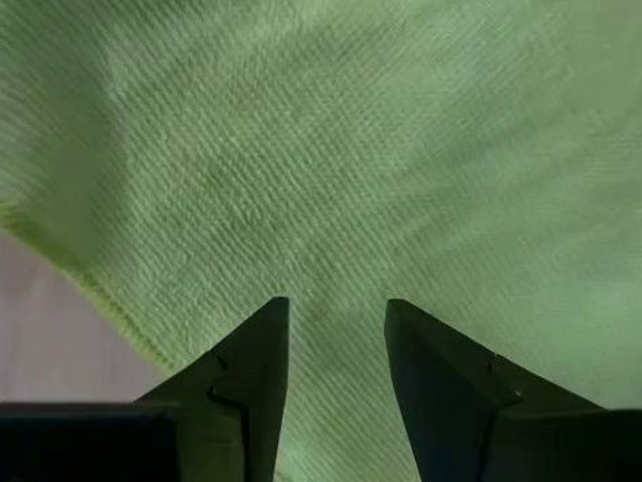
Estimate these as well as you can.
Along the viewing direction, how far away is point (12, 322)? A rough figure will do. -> approx. 11 centimetres
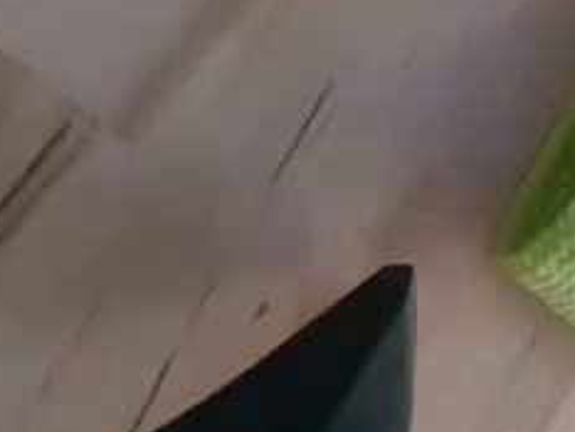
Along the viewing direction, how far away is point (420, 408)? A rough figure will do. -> approx. 12 centimetres
